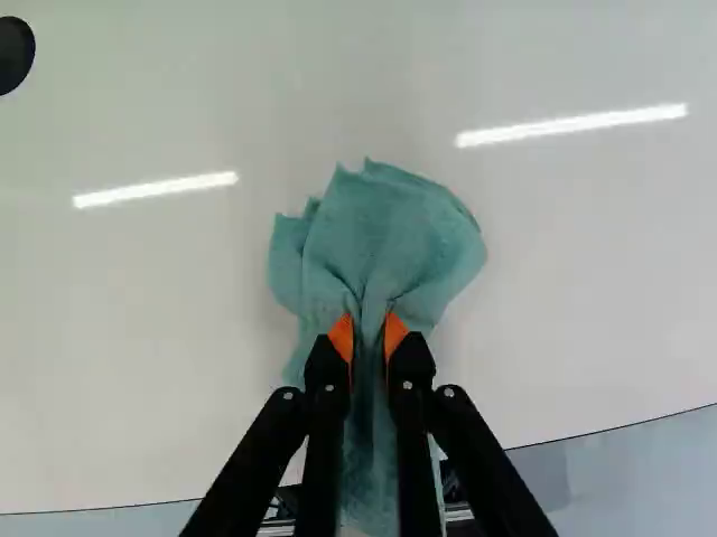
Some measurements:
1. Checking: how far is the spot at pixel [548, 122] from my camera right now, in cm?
24.8 cm
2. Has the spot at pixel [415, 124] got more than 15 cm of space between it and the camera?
Yes
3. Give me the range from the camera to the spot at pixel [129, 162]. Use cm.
25.6 cm
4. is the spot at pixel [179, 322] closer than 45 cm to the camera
Yes
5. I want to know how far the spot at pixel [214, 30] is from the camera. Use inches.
9.8 in
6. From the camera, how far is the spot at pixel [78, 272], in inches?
10.2 in
